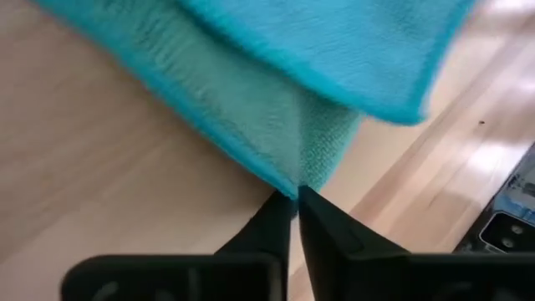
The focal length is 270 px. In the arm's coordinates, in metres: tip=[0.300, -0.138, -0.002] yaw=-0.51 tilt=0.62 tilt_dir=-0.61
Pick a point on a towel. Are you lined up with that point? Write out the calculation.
Towel: at (272, 70)
Spot straight below the gripper: (289, 196)
Error right in the picture ~ -0.006 m
Error up in the picture ~ 0.050 m
Picture right, in the arm's axes = (cos(yaw), sin(yaw)) = (cos(-0.51), sin(-0.51)) = (0.873, -0.488)
Picture up, in the arm's axes = (-sin(yaw), cos(yaw)) = (0.488, 0.873)
Move = error right * picture right + error up * picture up = -0.006 * (0.873, -0.488) + 0.050 * (0.488, 0.873) = (0.019, 0.047) m
Target = tip + move = (0.300, -0.138) + (0.019, 0.047) = (0.319, -0.091) m
Distance to move = sqrt(0.019**2 + 0.047**2) = 0.051 m
Lined up (within 0.02 m)? 0.051 >= 0.02, so no
